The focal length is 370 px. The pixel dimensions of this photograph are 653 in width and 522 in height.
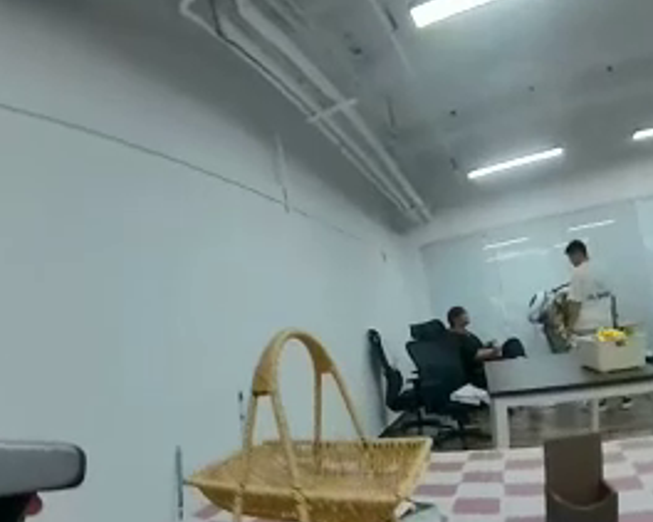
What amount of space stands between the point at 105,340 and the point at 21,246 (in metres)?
0.435

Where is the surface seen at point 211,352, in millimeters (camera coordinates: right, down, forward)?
(-521, 408, 1611)

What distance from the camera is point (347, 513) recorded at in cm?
21.6

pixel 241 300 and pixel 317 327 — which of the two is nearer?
pixel 241 300

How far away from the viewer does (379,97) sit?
4.164 m

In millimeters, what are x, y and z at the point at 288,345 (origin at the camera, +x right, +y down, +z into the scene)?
(-225, 506, 2230)

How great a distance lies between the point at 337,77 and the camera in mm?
3644

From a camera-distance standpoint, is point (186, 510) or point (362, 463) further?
point (186, 510)

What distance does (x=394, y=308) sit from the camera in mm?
4489

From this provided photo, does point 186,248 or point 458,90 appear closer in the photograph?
point 186,248

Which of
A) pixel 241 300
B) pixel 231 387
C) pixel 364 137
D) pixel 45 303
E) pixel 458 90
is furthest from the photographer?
pixel 458 90

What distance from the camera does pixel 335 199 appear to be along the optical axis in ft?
12.076

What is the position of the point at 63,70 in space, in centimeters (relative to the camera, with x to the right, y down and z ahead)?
(-102.9, -87.1, 131.2)

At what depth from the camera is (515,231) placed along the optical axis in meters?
5.081

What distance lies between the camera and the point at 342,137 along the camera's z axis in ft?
10.262

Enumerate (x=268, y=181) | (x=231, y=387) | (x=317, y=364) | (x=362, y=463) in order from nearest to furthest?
(x=362, y=463) → (x=317, y=364) → (x=231, y=387) → (x=268, y=181)

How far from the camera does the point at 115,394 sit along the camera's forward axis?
110.1 cm

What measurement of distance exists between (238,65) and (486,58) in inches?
99.74

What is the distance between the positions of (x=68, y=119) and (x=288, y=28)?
6.495 ft

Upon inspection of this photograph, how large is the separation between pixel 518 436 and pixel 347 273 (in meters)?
2.062

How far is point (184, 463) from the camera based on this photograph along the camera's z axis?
126.8cm

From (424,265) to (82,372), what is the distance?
16.920 ft

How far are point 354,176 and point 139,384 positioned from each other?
12.041 ft
